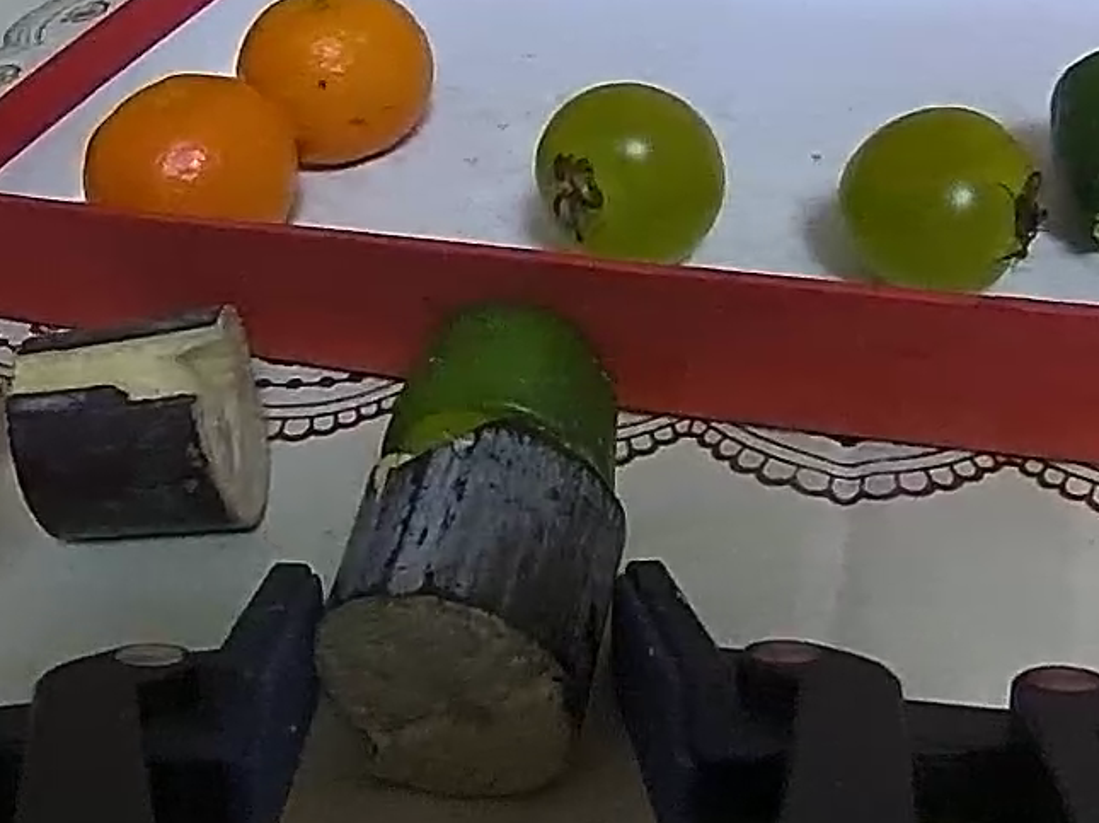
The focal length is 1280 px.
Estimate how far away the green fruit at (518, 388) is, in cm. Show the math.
True size ≈ 2.9 cm
Edges: (410, 375), (616, 401)
Apparent size = √((616 - 410)² + (401 - 375)²) = 208 px
Depth = focal length · true size / apparent size = 1280 · 2.9 / 208 = 17.8 cm
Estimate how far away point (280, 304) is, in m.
0.217
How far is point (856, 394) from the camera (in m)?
0.184
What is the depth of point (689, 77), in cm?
29.6
